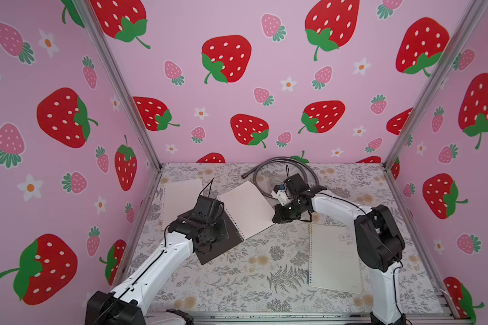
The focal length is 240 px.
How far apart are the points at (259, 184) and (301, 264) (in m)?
0.418
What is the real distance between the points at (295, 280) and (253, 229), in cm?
25.6
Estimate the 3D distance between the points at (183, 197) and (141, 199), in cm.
21.6
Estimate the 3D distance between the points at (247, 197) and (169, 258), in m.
0.636
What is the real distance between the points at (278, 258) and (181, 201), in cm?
50.7
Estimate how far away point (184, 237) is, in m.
0.552
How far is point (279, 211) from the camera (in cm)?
87.8
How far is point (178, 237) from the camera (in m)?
0.553
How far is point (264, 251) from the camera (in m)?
0.946
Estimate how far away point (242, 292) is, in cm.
84.5
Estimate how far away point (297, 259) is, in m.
0.922
